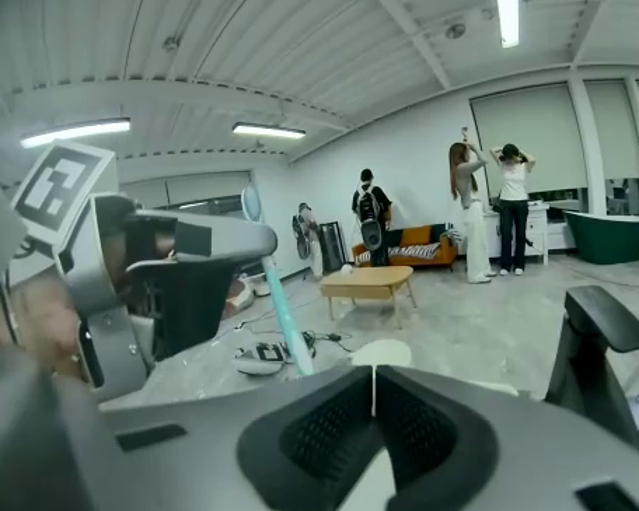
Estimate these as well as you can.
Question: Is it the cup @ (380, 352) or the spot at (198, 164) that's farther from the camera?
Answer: That would be the spot at (198, 164).

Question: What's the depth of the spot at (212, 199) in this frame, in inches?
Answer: It's about 167.7 inches away.

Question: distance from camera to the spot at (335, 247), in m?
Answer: It's 4.677 meters away.

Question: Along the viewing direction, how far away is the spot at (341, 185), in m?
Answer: Estimated at 4.425 meters.

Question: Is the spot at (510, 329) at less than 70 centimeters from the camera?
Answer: no

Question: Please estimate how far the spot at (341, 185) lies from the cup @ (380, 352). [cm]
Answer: ~446.9 centimeters

